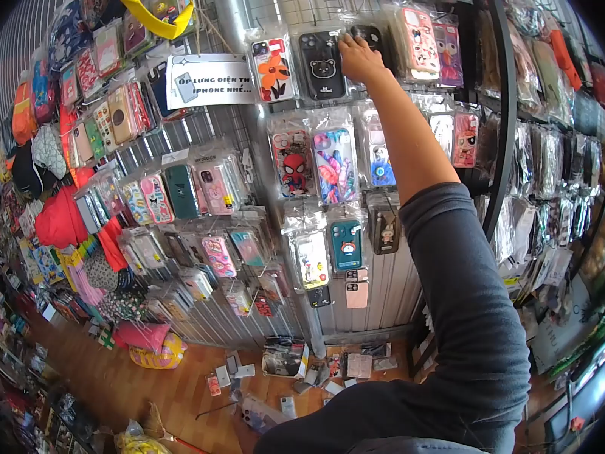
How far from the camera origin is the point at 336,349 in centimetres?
141.5

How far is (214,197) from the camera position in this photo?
23.61 inches

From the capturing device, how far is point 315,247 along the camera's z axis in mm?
604

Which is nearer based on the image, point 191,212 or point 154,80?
point 154,80

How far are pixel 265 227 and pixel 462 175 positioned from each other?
659 mm

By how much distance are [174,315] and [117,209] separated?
660 millimetres

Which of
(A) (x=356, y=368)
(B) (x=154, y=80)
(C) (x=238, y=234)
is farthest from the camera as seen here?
(A) (x=356, y=368)

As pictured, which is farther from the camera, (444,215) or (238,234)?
(238,234)

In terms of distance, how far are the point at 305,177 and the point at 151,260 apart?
2.525ft

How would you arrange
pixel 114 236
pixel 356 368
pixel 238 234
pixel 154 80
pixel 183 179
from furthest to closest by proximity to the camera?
pixel 356 368 → pixel 114 236 → pixel 238 234 → pixel 183 179 → pixel 154 80

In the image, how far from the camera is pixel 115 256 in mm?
822

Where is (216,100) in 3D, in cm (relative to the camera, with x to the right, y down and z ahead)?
(-20.2, -30.5, 47.1)

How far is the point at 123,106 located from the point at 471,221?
747mm

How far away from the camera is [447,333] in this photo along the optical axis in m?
0.17

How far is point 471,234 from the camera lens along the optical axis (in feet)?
0.61

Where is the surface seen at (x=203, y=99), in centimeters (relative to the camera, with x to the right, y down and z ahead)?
(-23.0, -30.3, 45.1)

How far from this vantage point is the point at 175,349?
142.6cm

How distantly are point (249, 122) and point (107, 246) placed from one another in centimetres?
85.9

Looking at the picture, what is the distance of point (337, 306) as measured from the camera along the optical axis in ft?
3.68

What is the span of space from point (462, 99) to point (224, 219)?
0.83 m

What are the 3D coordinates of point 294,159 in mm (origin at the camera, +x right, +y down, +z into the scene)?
(-17, -157, 522)

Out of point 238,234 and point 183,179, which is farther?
point 238,234

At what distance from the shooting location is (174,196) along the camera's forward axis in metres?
0.61
